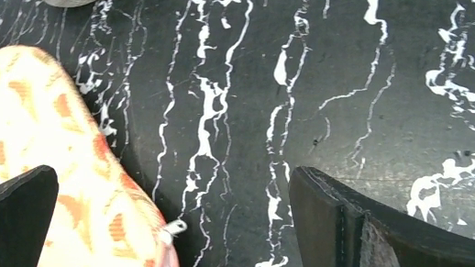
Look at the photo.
> In the approach direction, what's the distance between the fingertips and the bag at x=80, y=211? No need to be exact.
Approx. 6 centimeters
> Is the bag at x=80, y=211 found on the right side of the jaws from the camera's view?
Nope
